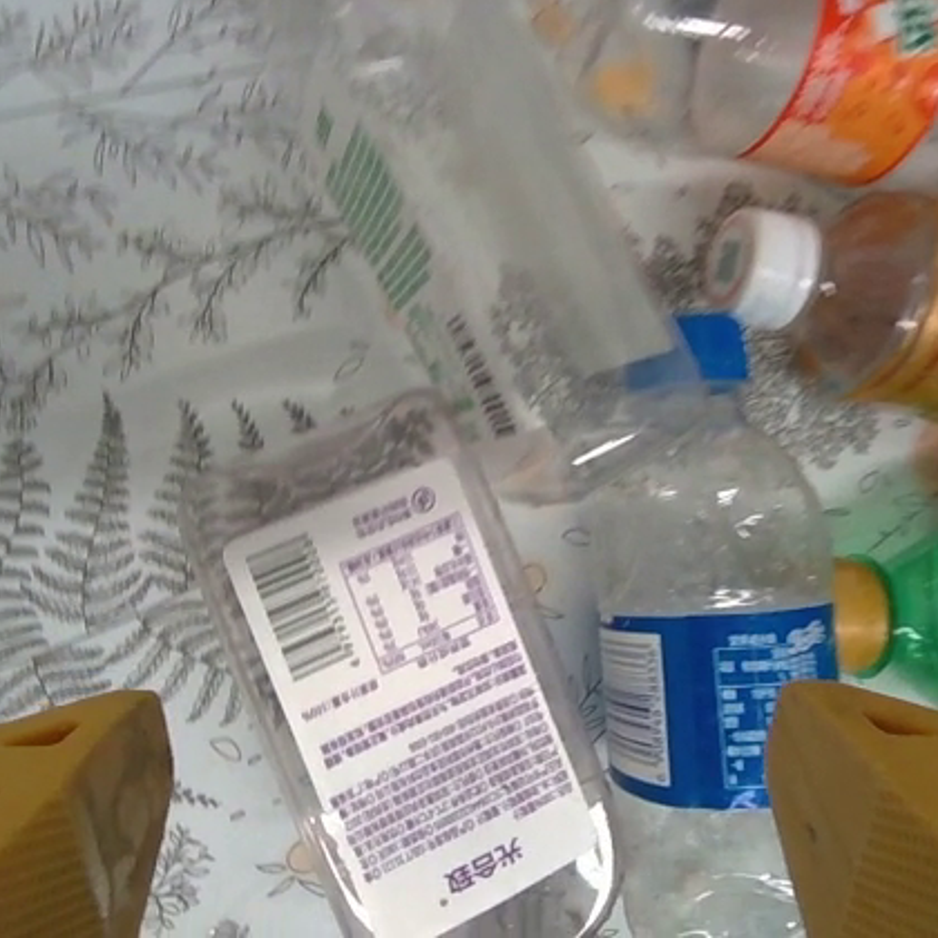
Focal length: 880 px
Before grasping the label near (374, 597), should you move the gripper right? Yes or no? No
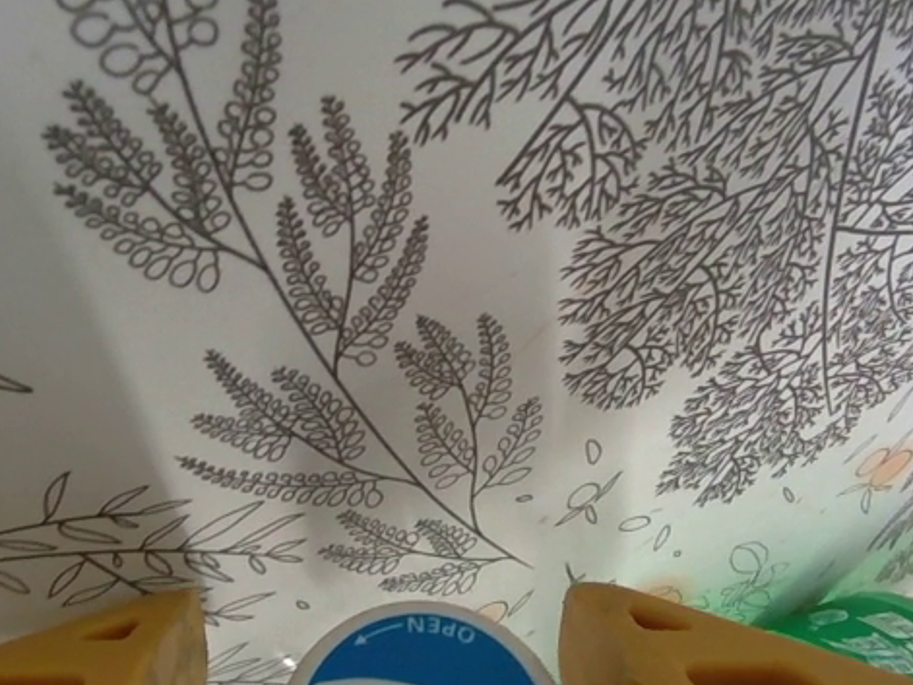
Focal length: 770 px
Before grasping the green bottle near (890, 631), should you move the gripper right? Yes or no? Yes
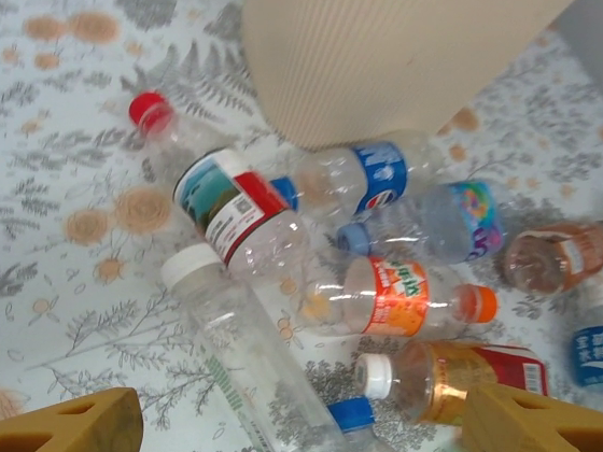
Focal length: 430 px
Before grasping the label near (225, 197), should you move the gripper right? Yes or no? No
